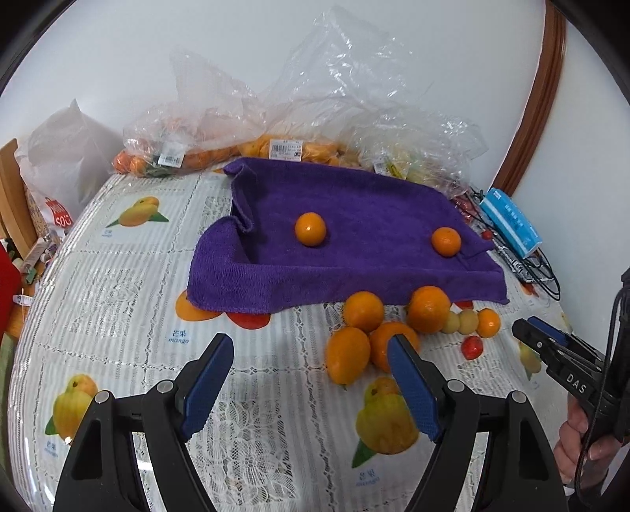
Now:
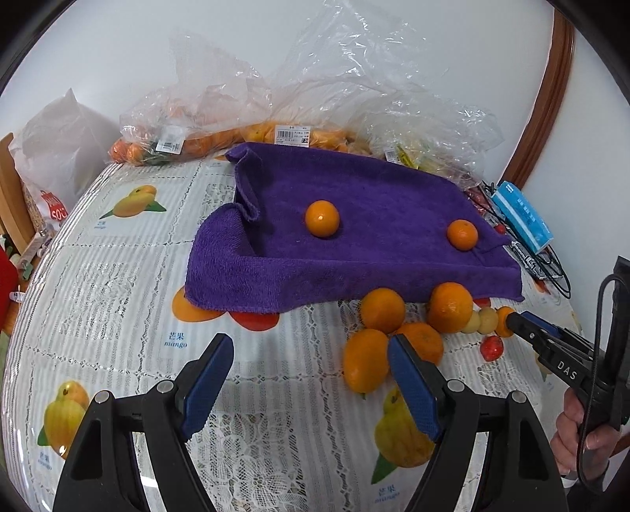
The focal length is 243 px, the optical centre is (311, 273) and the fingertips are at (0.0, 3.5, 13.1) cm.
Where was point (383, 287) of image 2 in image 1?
[364, 291]
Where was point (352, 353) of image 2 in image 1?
[334, 349]
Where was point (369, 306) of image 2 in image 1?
[351, 307]
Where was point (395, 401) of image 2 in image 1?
[375, 393]
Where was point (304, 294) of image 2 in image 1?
[293, 297]
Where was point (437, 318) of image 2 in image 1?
[416, 319]
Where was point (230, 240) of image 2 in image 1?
[228, 249]
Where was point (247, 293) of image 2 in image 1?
[242, 295]
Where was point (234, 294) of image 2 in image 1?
[230, 296]
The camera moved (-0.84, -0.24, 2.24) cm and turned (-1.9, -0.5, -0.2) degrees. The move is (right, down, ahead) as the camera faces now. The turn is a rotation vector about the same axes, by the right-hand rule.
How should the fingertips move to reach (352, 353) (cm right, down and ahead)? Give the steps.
In image 1: (334, 349)
Lens distortion: too large to triangulate
Depth by eye ≈ 14.0 cm
Right of the camera ≈ 2.5 cm
Down from the camera ≈ 4.8 cm
Offset = (right, down, depth) − fingertips = (2.5, 4.8, 14.0) − (0.0, 3.5, 13.1) = (2.5, 1.3, 0.9) cm
Is that point where the fingertips would close? maybe
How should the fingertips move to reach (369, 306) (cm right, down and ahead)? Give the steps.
In image 1: (351, 307)
Lens distortion: too large to triangulate
Depth by eye ≈ 16.7 cm
Right of the camera ≈ 4.2 cm
Down from the camera ≈ 2.3 cm
Offset = (right, down, depth) − fingertips = (4.2, 2.3, 16.7) − (0.0, 3.5, 13.1) = (4.2, -1.2, 3.6) cm
Is that point where the fingertips would close? no
